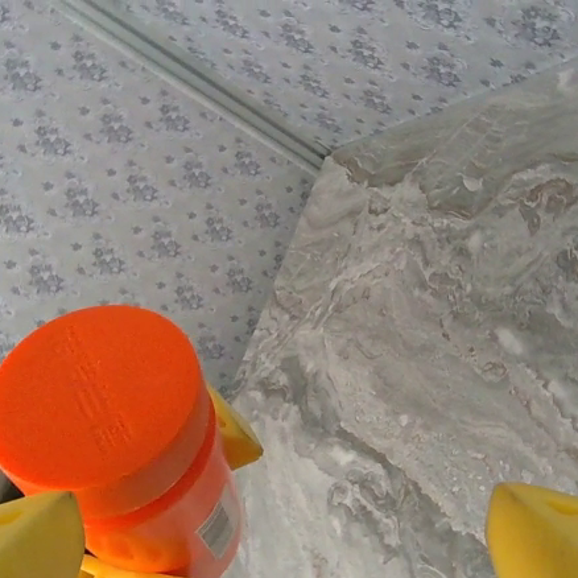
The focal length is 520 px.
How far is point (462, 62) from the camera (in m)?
0.53
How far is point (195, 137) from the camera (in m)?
0.77
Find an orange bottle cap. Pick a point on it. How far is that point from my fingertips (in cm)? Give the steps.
Where the fingertips would meet: at (284, 512), depth: about 9.3 cm
Orange bottle cap: at (96, 409), depth: about 11.5 cm
Forward = object depth - fingertip depth = 11.5 - 9.3 = 2.2 cm
Right of the fingertips: about -4.2 cm
Down from the fingertips: about -1.5 cm
Straight-line distance = sqrt(forward^2 + right^2 + down^2) = sqrt(2.2^2 + (-4.2)^2 + (-1.5)^2) = 5.0 cm
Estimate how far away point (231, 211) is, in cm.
81.0
